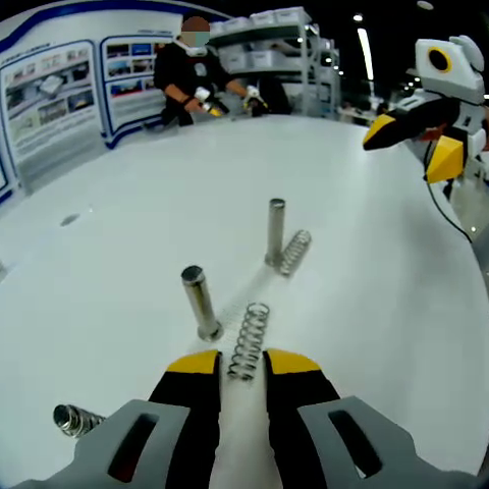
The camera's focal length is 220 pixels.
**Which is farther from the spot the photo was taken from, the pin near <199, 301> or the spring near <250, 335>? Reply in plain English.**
When the pin near <199, 301> and the spring near <250, 335> are compared by camera distance, the farther is the spring.

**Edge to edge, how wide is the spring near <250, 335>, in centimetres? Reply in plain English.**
To grasp the spring near <250, 335>, the gripper must open about 1.6 centimetres.

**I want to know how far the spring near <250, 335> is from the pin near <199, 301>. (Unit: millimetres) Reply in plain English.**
The spring near <250, 335> and the pin near <199, 301> sit about 47 millimetres from each other.

